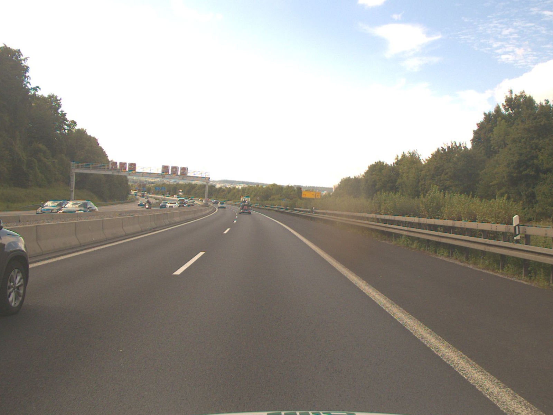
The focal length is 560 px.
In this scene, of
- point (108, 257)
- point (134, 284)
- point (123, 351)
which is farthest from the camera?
point (108, 257)

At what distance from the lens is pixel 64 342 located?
615 cm

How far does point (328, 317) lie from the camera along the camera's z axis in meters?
7.81

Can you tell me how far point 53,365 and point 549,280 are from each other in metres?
11.1

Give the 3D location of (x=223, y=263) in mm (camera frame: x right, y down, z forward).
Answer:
(-1369, 1382, 14542)

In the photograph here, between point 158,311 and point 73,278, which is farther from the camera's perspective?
point 73,278

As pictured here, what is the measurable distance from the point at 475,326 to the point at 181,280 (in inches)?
235

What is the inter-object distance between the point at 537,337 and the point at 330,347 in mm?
2669

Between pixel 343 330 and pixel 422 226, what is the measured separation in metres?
17.3

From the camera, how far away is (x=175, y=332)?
6.78m

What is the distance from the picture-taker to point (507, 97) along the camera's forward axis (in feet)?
256

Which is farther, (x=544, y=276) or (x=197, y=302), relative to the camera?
(x=544, y=276)

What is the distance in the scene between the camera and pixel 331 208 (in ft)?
163

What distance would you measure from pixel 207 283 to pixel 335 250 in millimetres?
8967

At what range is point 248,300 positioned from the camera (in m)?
8.94

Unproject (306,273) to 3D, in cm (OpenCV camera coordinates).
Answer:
(67, 141, 1256)

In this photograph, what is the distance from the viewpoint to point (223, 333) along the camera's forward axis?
6.69 m

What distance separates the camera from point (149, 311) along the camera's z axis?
8.11 m

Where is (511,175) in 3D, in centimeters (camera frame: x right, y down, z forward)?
(2345, -302, 5540)

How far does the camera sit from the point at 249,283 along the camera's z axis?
10990 mm

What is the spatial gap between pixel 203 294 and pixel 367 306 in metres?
2.82

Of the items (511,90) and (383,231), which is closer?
(383,231)

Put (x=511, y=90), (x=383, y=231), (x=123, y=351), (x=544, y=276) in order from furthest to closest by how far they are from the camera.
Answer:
(x=511, y=90) > (x=383, y=231) > (x=544, y=276) > (x=123, y=351)
